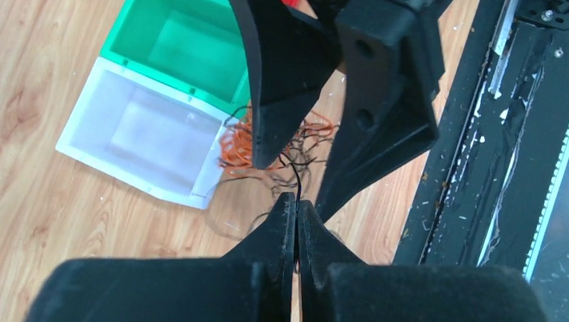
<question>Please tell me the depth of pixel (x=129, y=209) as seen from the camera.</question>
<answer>47.6 cm</answer>
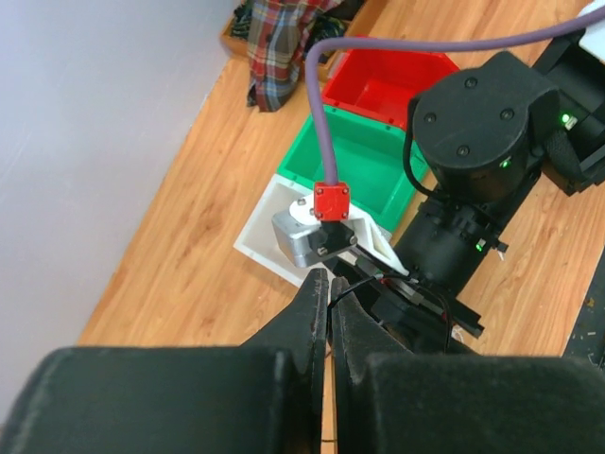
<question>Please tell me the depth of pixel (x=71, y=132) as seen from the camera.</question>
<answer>63.5 cm</answer>
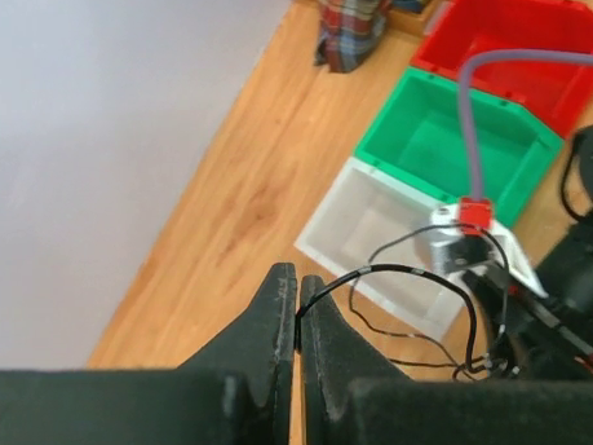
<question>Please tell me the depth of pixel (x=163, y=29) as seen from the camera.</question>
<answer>71.9 cm</answer>
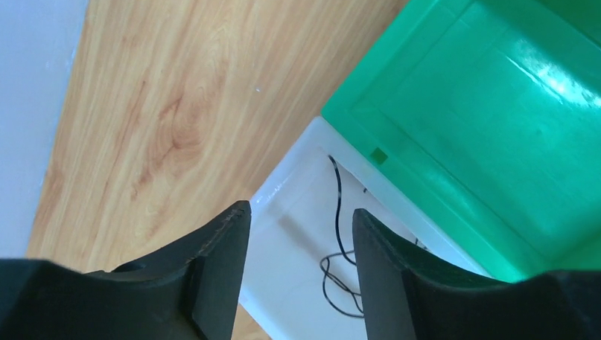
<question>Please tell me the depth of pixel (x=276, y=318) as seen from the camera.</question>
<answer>19.7 cm</answer>
